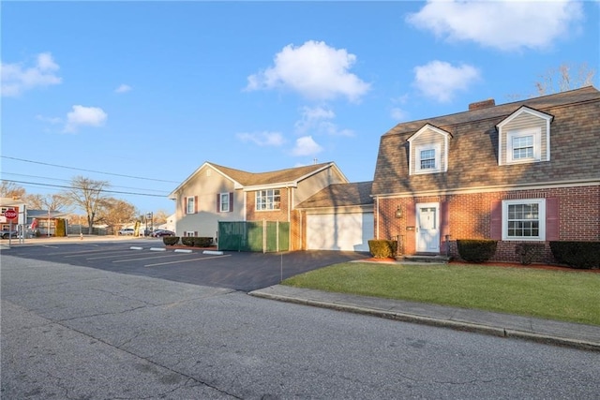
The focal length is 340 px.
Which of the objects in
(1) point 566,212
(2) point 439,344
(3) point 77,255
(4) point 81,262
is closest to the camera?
(2) point 439,344

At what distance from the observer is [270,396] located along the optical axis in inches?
132

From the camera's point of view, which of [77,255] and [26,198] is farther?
[26,198]

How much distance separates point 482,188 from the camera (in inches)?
536

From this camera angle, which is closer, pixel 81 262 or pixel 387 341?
pixel 387 341

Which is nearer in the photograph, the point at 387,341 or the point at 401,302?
the point at 387,341

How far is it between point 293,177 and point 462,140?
10.9m

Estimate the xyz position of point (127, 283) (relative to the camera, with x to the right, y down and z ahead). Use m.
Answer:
(-5.07, 2.44, 9.88)

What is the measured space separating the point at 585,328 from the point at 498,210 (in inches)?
343

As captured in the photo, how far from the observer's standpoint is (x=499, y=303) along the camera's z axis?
23.0 ft

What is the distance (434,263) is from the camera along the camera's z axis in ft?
42.9

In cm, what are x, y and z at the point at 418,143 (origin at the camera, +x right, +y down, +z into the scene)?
(556, -264, 1581)

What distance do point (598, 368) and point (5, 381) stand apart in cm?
686

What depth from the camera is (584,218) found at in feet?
38.9

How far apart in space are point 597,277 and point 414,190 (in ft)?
23.1

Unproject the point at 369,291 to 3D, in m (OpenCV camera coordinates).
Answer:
(1.71, 2.25, 8.25)

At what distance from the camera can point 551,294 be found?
299 inches

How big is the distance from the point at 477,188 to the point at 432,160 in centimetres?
250

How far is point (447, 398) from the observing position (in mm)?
3342

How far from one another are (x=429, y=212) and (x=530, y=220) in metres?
3.70

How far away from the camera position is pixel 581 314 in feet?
20.2

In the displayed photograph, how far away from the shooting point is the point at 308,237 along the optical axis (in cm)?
2198

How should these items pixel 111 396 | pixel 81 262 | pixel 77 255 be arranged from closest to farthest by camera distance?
pixel 111 396 → pixel 81 262 → pixel 77 255
